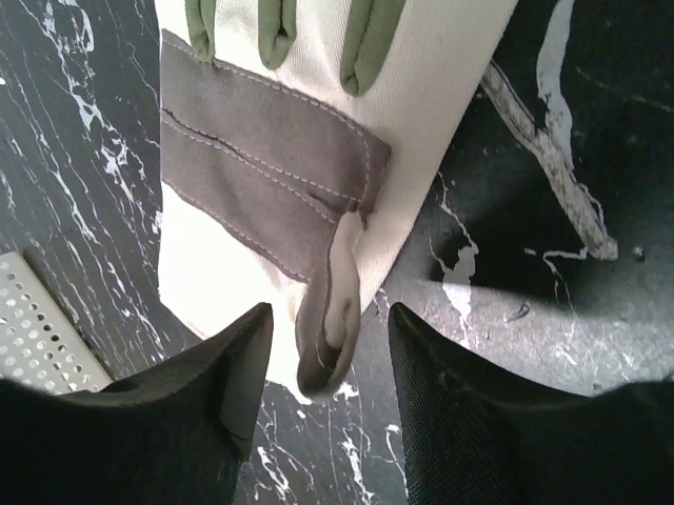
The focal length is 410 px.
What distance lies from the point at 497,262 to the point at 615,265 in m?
0.033

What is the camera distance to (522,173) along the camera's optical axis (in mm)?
118

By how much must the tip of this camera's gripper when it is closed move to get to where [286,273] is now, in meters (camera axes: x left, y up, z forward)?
(0.020, 0.013, 0.031)

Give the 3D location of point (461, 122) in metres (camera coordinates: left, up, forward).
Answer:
(-0.037, 0.040, 0.122)

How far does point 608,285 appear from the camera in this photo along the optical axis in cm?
11.6

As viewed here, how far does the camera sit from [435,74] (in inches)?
4.66

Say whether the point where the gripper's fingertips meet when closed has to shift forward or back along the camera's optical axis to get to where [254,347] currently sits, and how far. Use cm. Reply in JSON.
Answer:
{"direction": "back", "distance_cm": 3.6}

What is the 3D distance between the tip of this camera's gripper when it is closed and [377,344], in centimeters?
4.6

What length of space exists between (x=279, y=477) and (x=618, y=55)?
1.090ft

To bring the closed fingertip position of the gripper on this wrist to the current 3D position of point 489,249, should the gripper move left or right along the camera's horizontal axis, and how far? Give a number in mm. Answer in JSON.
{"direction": "right", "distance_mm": 52}

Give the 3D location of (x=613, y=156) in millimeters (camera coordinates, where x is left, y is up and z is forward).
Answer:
(-69, 25, 103)

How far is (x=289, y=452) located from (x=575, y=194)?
25.6 centimetres

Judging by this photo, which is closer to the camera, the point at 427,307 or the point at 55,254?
the point at 427,307

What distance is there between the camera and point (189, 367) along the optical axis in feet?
0.276

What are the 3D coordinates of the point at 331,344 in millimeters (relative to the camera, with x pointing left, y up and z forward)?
(2, -23, 107)

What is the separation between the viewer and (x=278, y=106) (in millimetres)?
154

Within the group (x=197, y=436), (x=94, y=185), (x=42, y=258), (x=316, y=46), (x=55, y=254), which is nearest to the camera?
(x=197, y=436)

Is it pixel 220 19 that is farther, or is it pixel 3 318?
pixel 3 318

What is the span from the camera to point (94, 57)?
22.4 centimetres

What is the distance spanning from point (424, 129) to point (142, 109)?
0.164 meters

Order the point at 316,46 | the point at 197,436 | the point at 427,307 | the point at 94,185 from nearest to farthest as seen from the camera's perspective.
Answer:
1. the point at 197,436
2. the point at 316,46
3. the point at 427,307
4. the point at 94,185

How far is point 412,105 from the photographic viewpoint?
12.5 centimetres

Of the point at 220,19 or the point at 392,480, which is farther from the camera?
the point at 392,480

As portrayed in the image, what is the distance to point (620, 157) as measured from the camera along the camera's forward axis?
0.335 ft

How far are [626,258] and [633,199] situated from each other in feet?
0.055

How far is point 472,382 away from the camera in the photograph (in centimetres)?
7.6

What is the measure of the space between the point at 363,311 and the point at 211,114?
0.350 feet
